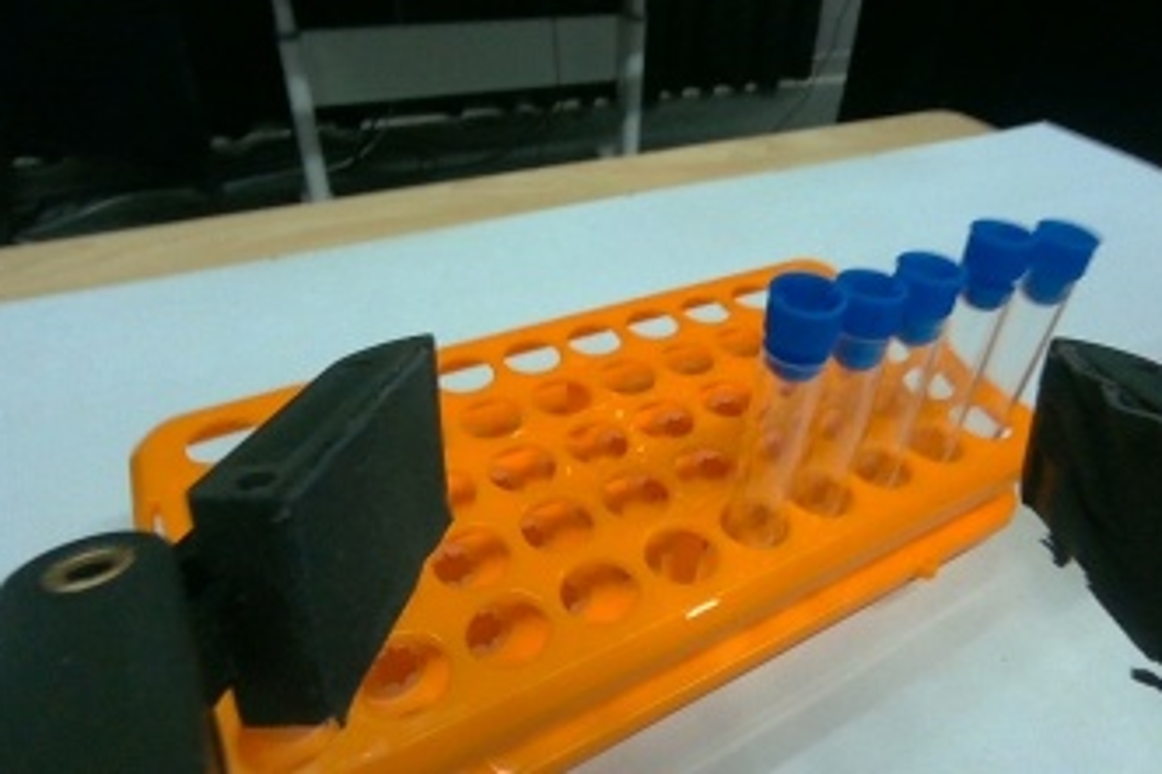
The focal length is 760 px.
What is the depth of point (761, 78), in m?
2.62
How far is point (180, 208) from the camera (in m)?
1.68
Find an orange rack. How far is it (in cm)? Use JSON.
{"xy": [596, 607], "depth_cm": 18.0}
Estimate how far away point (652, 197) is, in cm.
46.4
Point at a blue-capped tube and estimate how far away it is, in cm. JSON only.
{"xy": [806, 299], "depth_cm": 16.5}
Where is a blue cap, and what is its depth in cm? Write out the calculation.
Position in the image: (929, 274)
Opposite edges: (931, 253), (931, 337)
Size in the image = 337 - 253 = 84 px
Physical size: about 2.1 cm
Distance = focal length * physical size / size in the image = 760 * 2.1 / 84 = 19.0 cm
